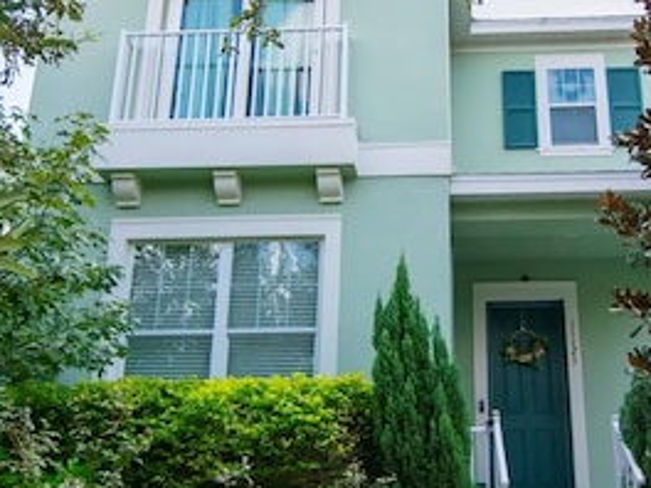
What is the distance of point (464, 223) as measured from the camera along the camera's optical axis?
28.1 feet

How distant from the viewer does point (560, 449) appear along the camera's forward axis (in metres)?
8.82

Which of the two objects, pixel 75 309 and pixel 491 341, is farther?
pixel 491 341

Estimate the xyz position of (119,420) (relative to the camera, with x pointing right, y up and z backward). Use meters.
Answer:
(-1.47, -1.27, -6.32)

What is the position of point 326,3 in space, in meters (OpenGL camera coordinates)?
(0.03, 2.59, -8.74)

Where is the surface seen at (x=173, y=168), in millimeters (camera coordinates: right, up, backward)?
(-1411, 727, -7972)

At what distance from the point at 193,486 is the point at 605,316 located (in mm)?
5013

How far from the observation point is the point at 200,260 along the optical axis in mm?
8068

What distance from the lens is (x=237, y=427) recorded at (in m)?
6.27

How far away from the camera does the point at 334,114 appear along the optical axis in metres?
7.97

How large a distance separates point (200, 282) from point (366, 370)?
1.82 m

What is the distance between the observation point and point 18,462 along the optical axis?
558 centimetres

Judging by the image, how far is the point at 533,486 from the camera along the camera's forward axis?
8769mm

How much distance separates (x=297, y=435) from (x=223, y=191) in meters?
2.75

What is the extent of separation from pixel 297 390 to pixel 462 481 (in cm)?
143

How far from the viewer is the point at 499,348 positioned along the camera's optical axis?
9.27 metres

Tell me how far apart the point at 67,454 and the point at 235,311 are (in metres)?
2.01

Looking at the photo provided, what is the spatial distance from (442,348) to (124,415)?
243cm

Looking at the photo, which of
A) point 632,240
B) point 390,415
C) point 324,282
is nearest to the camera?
point 632,240

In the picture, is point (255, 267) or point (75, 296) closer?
point (75, 296)

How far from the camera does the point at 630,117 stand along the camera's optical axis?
9.10 metres

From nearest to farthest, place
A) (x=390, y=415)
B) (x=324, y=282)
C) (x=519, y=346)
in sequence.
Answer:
1. (x=390, y=415)
2. (x=324, y=282)
3. (x=519, y=346)

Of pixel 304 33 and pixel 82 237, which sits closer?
pixel 82 237
